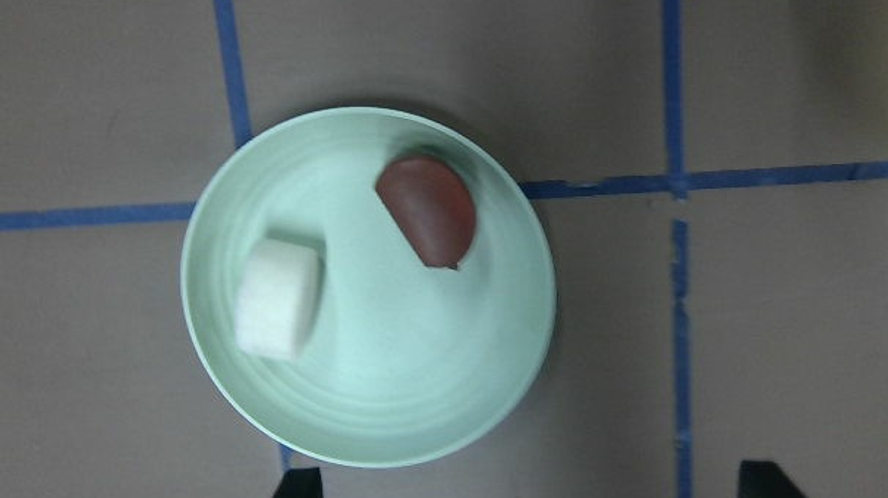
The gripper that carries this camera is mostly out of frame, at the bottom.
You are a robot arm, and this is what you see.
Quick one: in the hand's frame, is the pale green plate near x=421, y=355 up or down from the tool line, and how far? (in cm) down by 3.7
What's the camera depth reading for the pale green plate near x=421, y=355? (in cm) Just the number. 39.7
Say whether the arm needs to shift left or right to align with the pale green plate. left
